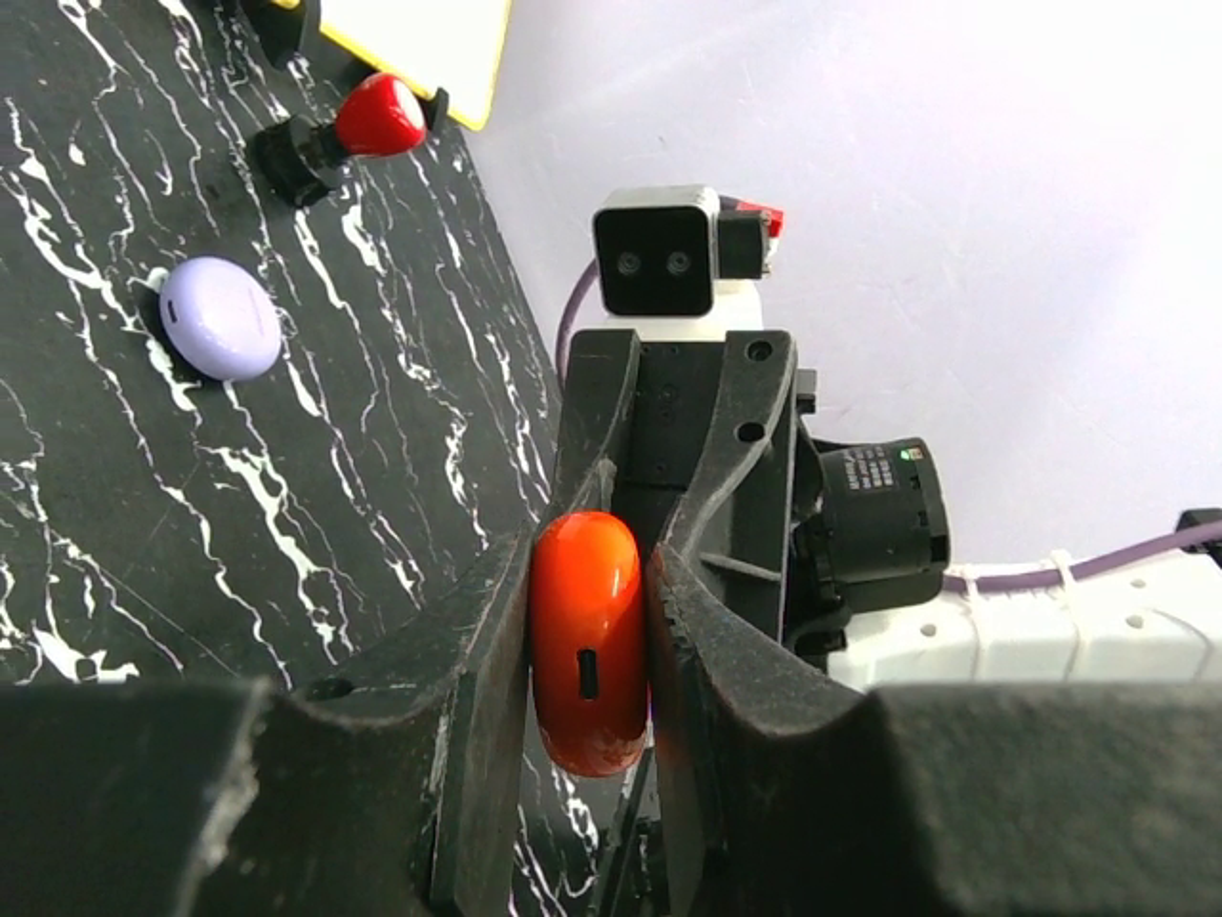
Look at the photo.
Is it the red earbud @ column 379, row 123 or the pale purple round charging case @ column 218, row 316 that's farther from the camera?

It would be the red earbud.

